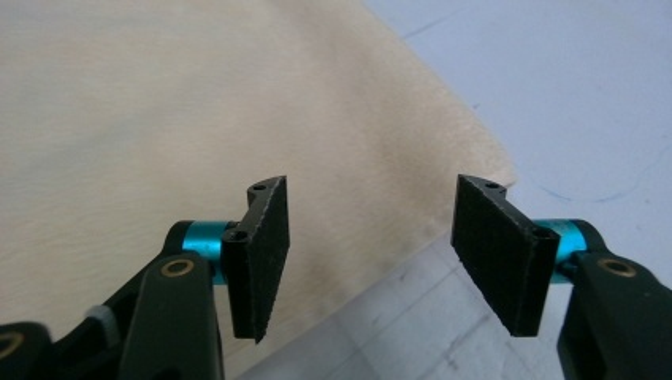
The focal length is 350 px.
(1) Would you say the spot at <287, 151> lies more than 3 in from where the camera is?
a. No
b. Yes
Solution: b. Yes
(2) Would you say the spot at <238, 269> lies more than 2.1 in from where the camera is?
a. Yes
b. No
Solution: a. Yes
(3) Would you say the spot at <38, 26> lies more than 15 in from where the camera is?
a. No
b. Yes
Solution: a. No
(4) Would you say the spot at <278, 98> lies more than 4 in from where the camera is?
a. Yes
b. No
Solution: a. Yes
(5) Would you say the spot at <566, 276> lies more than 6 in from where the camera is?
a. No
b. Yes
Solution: a. No
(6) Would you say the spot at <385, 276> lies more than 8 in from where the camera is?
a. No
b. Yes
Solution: a. No
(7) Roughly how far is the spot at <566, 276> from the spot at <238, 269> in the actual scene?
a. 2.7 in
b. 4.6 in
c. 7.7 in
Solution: a. 2.7 in
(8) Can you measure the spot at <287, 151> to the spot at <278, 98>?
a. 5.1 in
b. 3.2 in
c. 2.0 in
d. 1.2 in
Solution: d. 1.2 in
